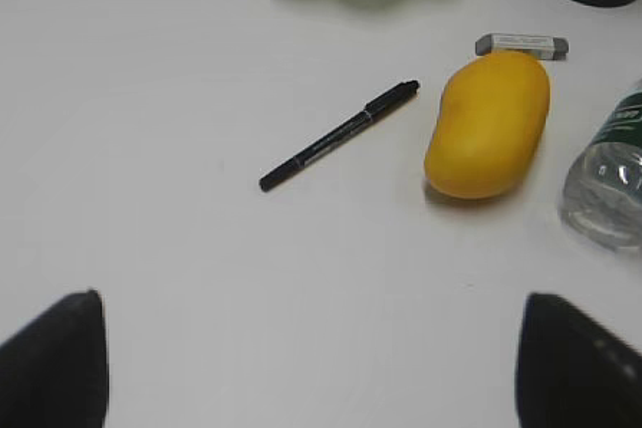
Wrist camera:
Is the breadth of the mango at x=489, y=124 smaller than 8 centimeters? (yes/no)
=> yes
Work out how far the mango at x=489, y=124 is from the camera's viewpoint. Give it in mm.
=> 414 millimeters
